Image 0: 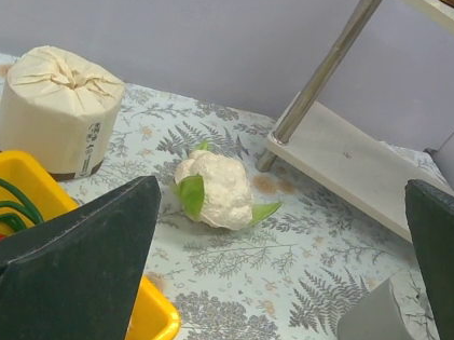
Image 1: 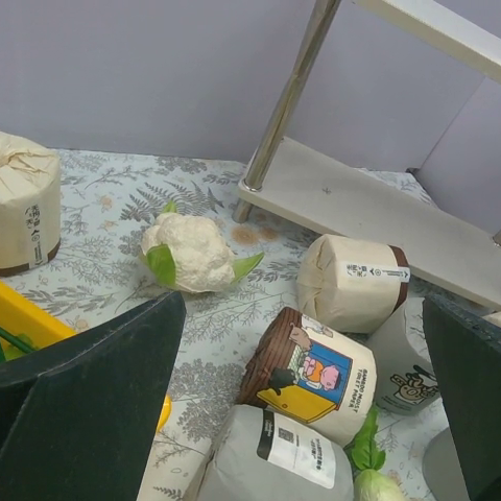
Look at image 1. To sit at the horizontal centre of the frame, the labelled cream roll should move left.
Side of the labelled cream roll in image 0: left.
